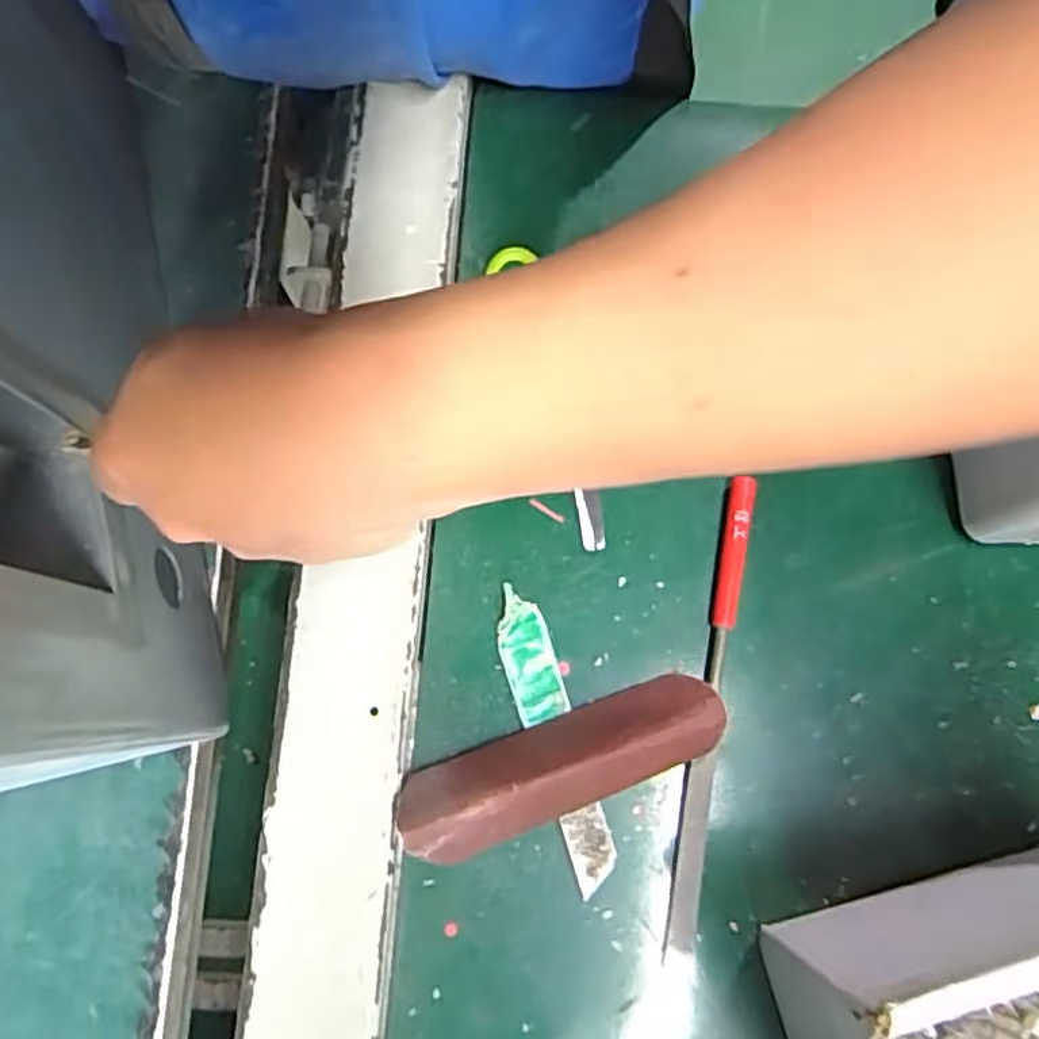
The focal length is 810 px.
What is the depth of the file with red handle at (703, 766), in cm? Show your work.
Opposite edges: (740, 477), (675, 954)
Physical size ≈ 18.3 cm
Apparent size = sqrt((740 - 675)^2 + (954 - 477)^2) = 481 px
Distance from the camera = focal length * physical size / apparent size = 810 * 18.3 / 481 = 30.8 cm
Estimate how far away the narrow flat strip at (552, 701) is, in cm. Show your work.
Opposite edges: (504, 582), (600, 886)
Physical size ≈ 12.0 cm
Apparent size = sqrt((600 - 504)^2 + (886 - 582)^2) = 319 px
Distance from the camera = focal length * physical size / apparent size = 810 * 12.0 / 319 = 30.5 cm
